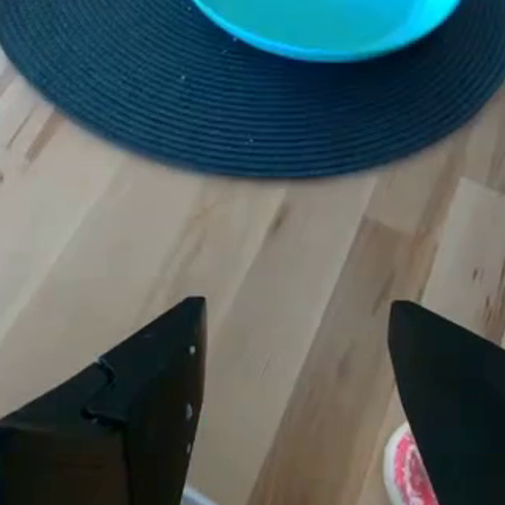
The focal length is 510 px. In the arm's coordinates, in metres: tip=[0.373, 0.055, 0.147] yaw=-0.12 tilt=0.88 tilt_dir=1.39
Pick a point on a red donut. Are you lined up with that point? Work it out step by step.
Red donut: at (408, 474)
Going straight down, the gripper lands at: (262, 435)
Error right in the image ≈ 0.060 m
Error up in the image ≈ -0.017 m
Image right, in the arm's axes = (cos(yaw), sin(yaw)) = (cos(-0.12), sin(-0.12)) = (0.993, -0.120)
Image up, in the arm's axes = (-sin(yaw), cos(yaw)) = (0.120, 0.993)
Move = error right × image right + error up × image up = 0.060 × (0.993, -0.120) + (-0.017) × (0.120, 0.993) = (0.058, -0.024) m
Goal = tip + move = (0.373, 0.055) + (0.058, -0.024) = (0.431, 0.031) m
Length of the move = √(0.058² + (-0.024)²) = 0.063 m
Lined up (within 0.02 m)? 0.063 ≥ 0.02, so no
